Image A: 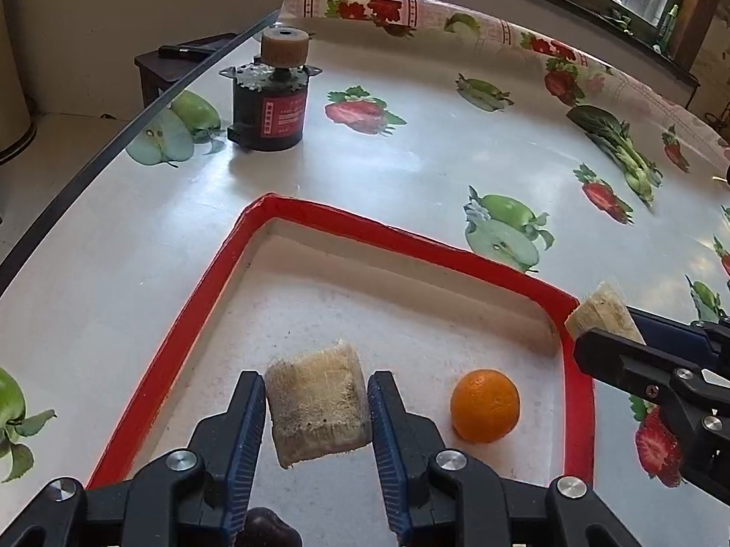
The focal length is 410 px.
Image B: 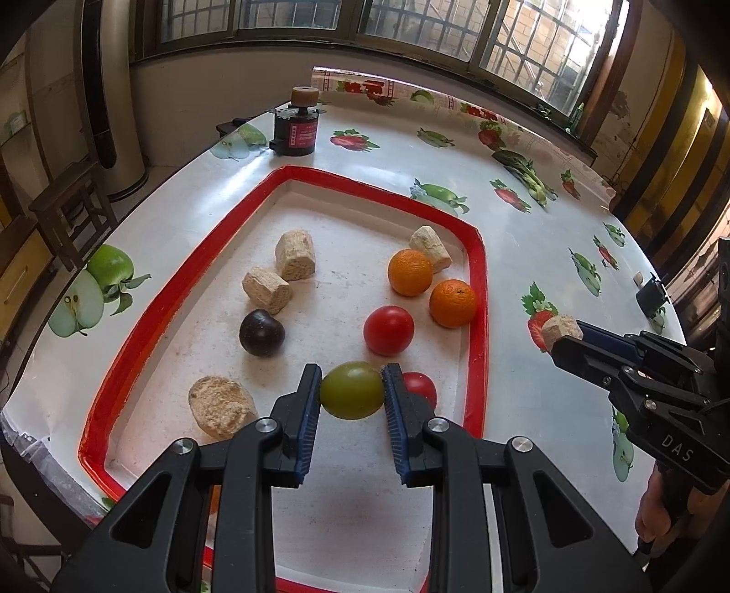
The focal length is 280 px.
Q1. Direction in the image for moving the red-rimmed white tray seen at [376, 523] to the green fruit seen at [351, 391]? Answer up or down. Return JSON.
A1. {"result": "up"}

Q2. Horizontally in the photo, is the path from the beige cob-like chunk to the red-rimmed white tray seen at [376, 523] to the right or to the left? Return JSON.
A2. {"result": "right"}

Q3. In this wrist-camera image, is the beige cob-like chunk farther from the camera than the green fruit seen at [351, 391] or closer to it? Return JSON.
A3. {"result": "farther"}

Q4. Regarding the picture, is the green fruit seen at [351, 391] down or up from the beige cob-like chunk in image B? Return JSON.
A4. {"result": "down"}

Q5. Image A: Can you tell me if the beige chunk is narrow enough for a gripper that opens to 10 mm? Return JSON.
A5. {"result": false}

